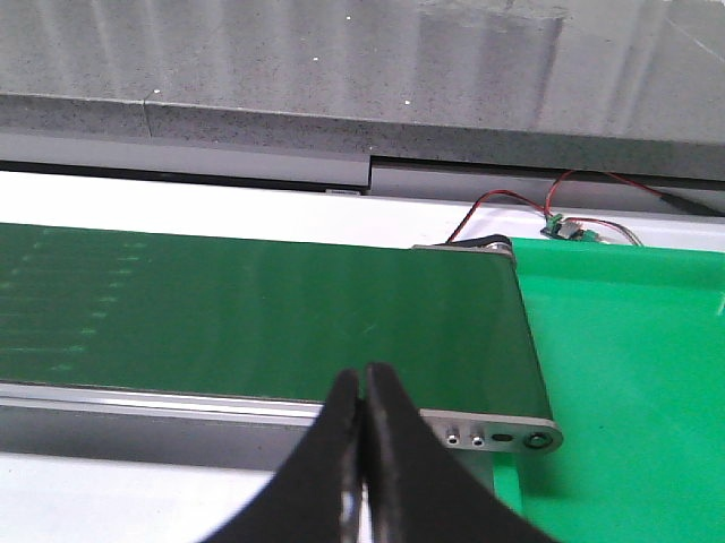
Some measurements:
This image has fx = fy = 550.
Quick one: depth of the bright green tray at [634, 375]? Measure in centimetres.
The camera is 40.9 centimetres from the bright green tray at [634, 375].

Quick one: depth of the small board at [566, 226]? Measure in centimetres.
The camera is 53.2 centimetres from the small board at [566, 226].

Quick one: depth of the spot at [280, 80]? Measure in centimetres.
The camera is 57.7 centimetres from the spot at [280, 80].

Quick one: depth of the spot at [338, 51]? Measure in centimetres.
The camera is 65.5 centimetres from the spot at [338, 51].

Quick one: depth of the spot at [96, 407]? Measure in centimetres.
The camera is 31.9 centimetres from the spot at [96, 407].

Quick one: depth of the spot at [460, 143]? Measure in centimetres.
The camera is 52.6 centimetres from the spot at [460, 143].

